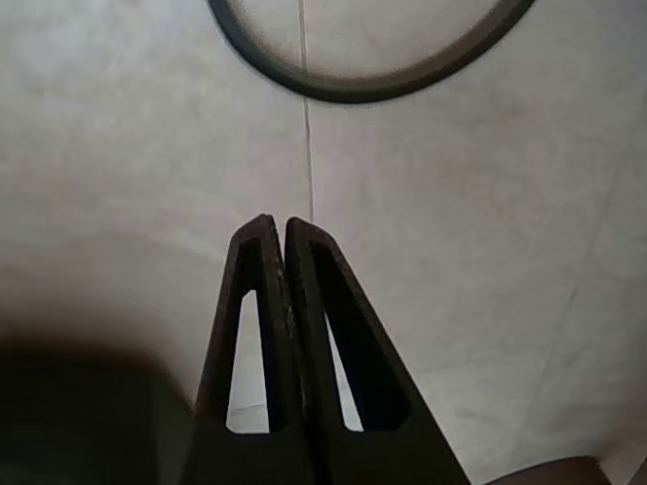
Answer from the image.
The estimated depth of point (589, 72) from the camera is 21.8 in.
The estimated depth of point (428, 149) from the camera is 22.2 in.
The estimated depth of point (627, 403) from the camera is 38.2 in.
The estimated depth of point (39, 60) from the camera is 16.3 in.
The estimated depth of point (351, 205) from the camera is 23.0 in.
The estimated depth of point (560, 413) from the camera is 37.1 in.
